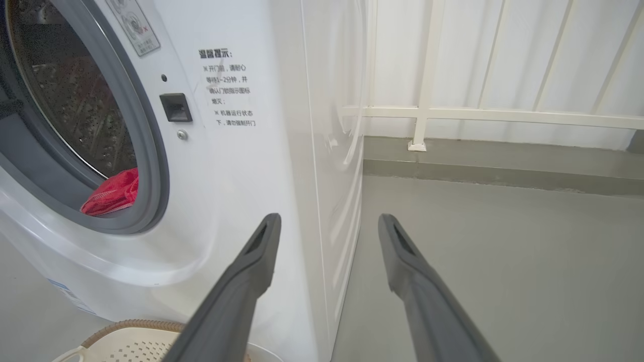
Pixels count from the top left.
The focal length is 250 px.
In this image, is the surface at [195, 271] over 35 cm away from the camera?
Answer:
No
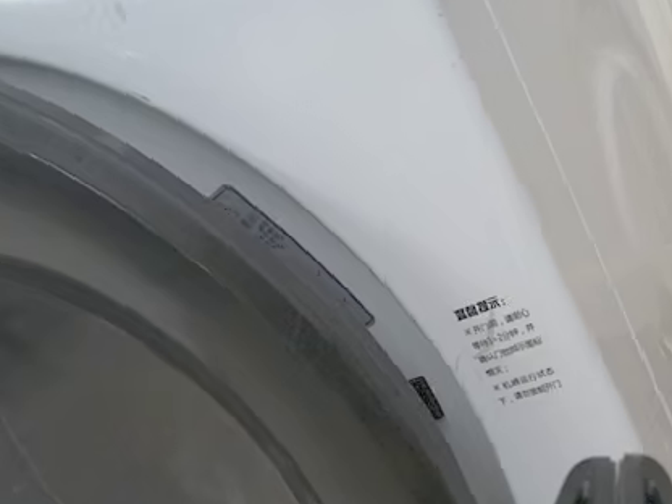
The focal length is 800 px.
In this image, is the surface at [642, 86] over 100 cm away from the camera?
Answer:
No
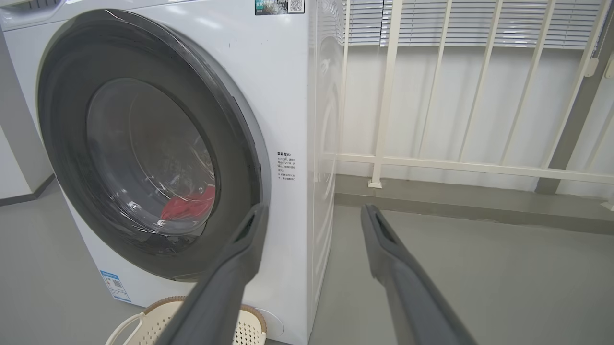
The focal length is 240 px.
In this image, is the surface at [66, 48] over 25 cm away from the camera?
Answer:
Yes
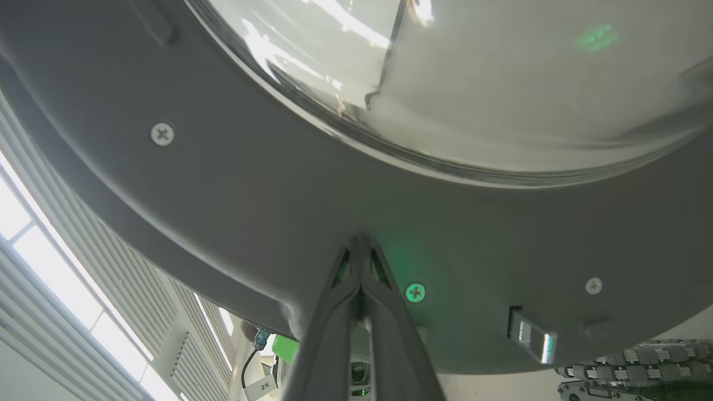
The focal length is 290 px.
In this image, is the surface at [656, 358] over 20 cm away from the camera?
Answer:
Yes
